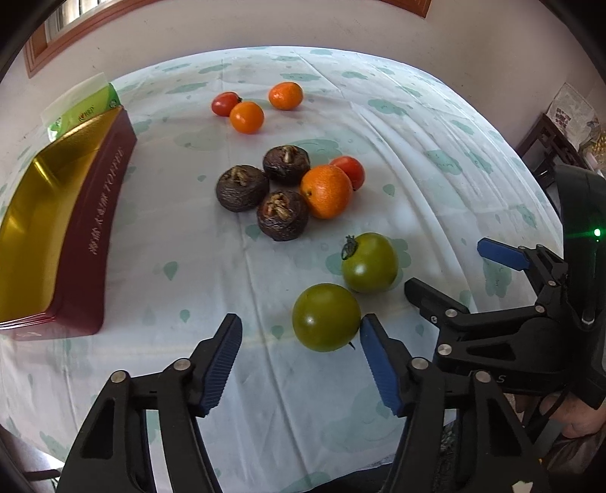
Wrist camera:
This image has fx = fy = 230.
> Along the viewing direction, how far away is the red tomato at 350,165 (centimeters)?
around 17 centimeters
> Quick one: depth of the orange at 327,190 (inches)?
around 6 inches
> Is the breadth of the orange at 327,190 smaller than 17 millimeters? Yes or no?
no
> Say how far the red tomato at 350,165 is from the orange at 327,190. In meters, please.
around 0.04 meters
